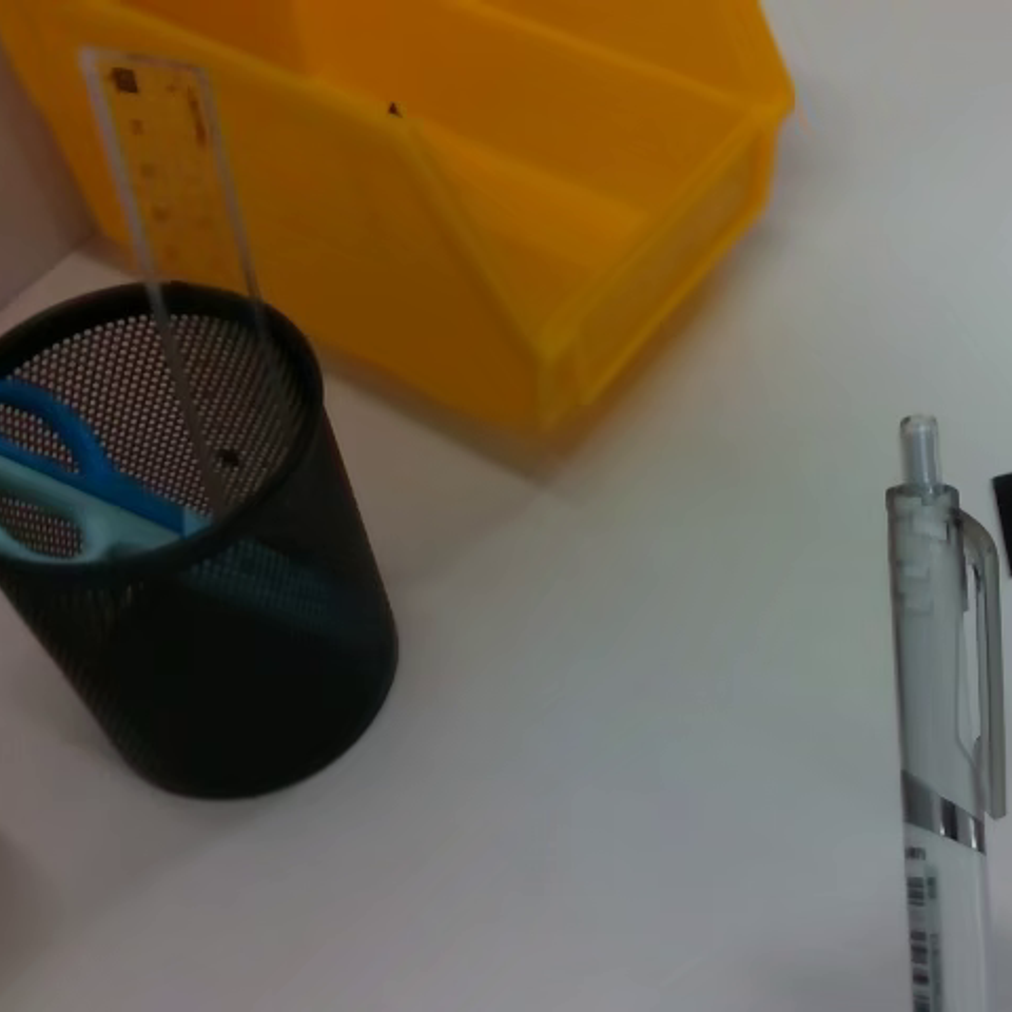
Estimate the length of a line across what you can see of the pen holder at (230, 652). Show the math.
Real size ≈ 12.6 cm
Opposite edges: (100, 294), (249, 795)
Size in the image = √((249 − 100)² + (795 − 294)²) = 523 px
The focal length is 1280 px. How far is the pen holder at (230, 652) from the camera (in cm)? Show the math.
Depth = focal length × real size ÷ size in the image = 1280 × 12.6 ÷ 523 = 30.8 cm
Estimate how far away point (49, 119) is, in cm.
40.6
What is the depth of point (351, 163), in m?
0.324
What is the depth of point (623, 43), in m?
0.413
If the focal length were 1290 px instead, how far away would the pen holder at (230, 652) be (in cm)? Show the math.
Depth = focal length × real size ÷ size in the image = 1290 × 12.6 ÷ 523 = 31.1 cm
